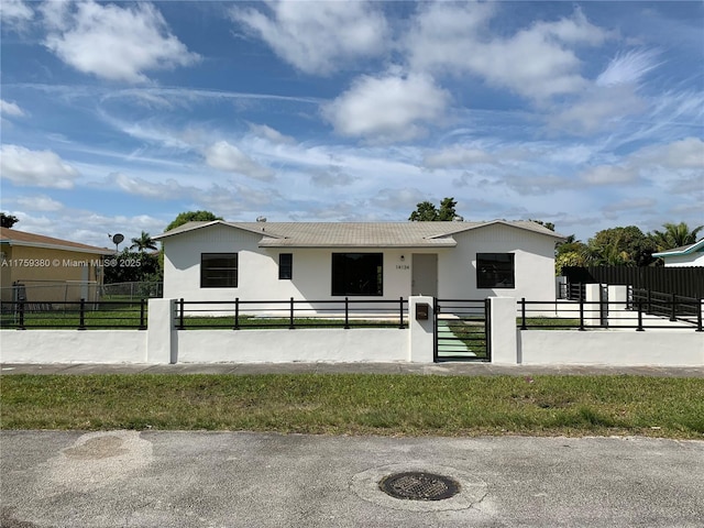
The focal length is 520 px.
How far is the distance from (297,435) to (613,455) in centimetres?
319

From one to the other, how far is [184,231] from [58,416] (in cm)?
1244

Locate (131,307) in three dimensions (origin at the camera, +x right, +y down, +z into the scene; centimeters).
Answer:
(-869, 171, 2044)

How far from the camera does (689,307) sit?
1163 cm

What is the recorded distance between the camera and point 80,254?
969 inches

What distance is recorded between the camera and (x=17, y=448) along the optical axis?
17.4 ft

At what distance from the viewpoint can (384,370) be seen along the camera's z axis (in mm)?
9391

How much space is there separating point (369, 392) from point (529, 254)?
12.1 meters

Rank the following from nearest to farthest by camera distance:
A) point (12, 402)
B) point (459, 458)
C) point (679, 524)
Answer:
point (679, 524), point (459, 458), point (12, 402)

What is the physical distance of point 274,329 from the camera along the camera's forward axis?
10594mm

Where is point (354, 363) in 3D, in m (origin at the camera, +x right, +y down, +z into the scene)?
(0.05, 1.93, 10.04)

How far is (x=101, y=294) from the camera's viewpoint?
2170cm

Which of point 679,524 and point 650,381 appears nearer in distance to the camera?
point 679,524

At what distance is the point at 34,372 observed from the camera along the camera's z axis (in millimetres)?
9469

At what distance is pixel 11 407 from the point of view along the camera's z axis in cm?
696

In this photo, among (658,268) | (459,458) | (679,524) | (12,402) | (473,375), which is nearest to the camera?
(679,524)

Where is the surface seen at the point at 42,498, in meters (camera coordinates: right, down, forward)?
(-2.41, 1.83, 4.04)

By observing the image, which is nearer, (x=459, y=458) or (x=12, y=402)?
(x=459, y=458)

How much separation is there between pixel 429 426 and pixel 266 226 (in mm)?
16250

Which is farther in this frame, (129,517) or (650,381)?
(650,381)

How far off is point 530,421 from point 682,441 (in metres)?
1.50

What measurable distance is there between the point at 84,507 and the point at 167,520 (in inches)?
28.8

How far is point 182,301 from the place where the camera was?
1025 centimetres
